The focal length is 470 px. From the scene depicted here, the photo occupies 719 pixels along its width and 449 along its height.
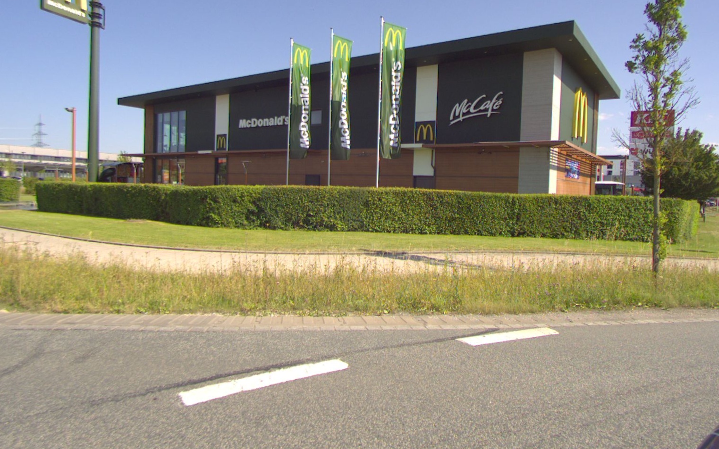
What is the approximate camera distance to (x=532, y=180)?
79.1 feet

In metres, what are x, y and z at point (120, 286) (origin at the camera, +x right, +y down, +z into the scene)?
(-3.71, 0.92, 7.22)

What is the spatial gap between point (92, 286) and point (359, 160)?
2445cm

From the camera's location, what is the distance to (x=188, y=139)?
4076 centimetres

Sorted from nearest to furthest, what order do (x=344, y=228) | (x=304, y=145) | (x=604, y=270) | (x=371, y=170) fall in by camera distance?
(x=604, y=270) → (x=344, y=228) → (x=304, y=145) → (x=371, y=170)

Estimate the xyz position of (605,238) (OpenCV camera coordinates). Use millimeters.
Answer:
(9082, 503, 17525)

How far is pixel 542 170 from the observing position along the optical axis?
23.8 m

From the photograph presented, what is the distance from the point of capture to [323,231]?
1608 centimetres

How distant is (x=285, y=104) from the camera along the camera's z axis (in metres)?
34.0

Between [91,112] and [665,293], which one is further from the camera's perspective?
[91,112]

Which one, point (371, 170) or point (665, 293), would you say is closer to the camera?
point (665, 293)

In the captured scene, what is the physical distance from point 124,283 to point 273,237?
6738 mm

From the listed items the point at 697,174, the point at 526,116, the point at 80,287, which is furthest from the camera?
the point at 697,174

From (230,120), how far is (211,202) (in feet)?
73.7

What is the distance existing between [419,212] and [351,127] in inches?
422

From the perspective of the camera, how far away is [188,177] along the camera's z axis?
1614 inches

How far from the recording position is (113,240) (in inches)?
497

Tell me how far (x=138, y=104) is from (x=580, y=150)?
39135 mm

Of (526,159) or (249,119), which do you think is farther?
(249,119)

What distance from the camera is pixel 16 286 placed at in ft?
22.9

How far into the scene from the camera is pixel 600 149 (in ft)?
111

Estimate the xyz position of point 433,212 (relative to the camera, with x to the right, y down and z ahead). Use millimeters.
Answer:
(2713, -444, 17342)

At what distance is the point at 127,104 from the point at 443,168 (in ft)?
110
